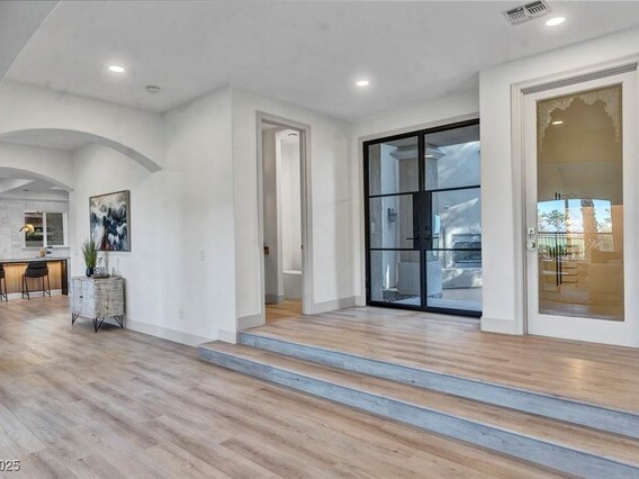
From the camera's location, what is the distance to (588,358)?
11.7 ft

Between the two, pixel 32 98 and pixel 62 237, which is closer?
pixel 32 98

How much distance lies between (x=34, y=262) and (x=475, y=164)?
10044 millimetres

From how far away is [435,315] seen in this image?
5.67 m

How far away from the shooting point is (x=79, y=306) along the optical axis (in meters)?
6.70

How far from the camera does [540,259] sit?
4.39m

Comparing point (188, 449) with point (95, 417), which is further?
point (95, 417)

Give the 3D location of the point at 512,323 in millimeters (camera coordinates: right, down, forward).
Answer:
(2024, 880, 4408)

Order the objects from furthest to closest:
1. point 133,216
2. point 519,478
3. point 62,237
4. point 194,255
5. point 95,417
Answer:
point 62,237 > point 133,216 > point 194,255 > point 95,417 > point 519,478

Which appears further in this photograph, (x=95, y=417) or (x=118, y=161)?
(x=118, y=161)

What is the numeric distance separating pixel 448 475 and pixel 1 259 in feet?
41.3

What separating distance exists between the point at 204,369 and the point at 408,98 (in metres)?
4.19

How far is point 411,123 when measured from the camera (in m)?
5.89

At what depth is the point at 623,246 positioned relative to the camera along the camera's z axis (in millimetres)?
3916

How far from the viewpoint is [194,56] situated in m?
4.09

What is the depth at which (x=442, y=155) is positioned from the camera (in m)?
5.77

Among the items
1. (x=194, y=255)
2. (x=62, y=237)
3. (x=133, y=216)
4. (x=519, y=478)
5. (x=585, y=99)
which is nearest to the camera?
(x=519, y=478)

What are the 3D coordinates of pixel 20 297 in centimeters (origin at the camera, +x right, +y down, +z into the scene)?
(-731, 142, 1018)

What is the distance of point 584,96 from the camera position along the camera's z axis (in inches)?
164

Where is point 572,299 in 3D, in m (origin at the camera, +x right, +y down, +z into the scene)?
(2.55, 0.61, 4.24)

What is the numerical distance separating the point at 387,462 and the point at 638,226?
3112mm

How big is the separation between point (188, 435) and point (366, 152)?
4.83 metres

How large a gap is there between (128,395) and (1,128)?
314 centimetres
